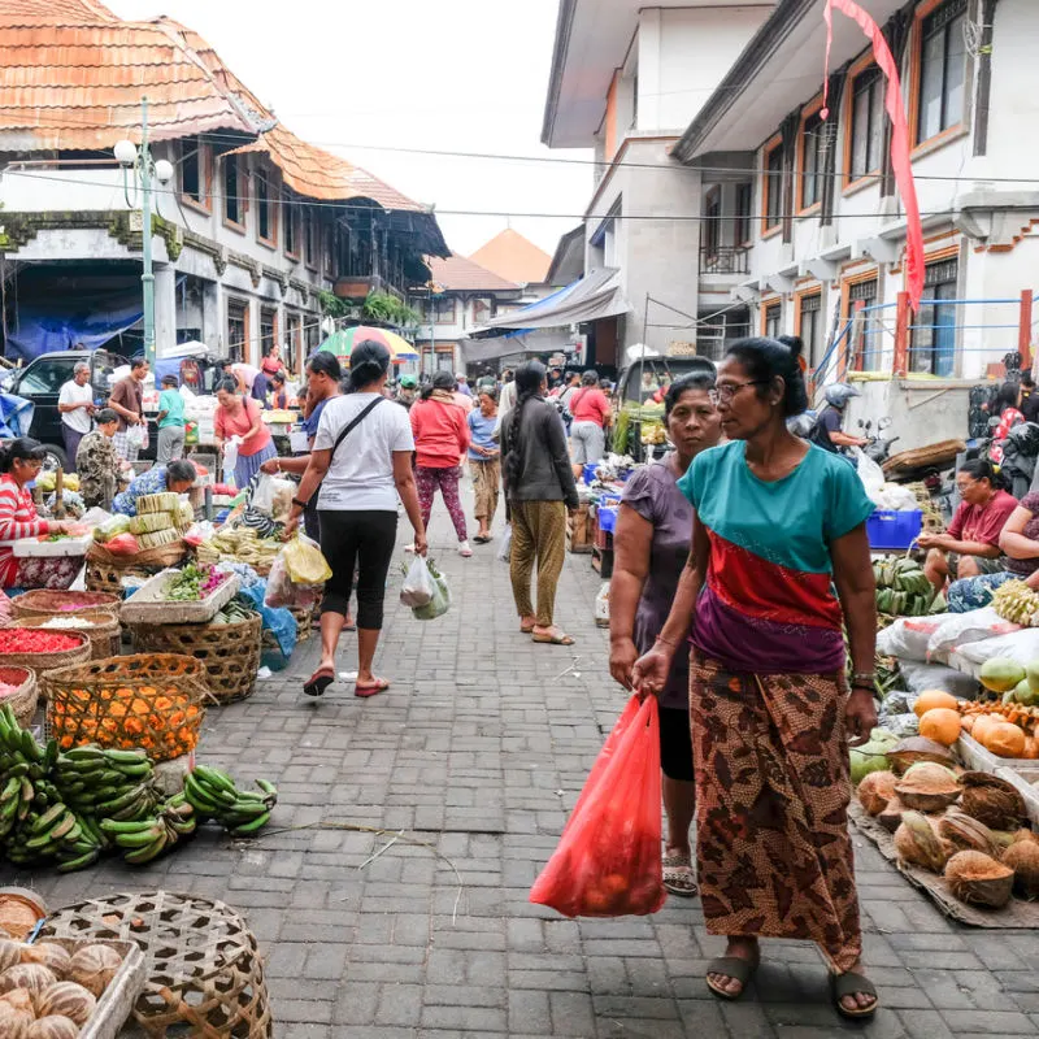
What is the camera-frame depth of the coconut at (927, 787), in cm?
439.5
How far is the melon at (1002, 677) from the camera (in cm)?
526.6
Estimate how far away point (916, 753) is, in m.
4.859
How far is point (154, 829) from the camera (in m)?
3.975
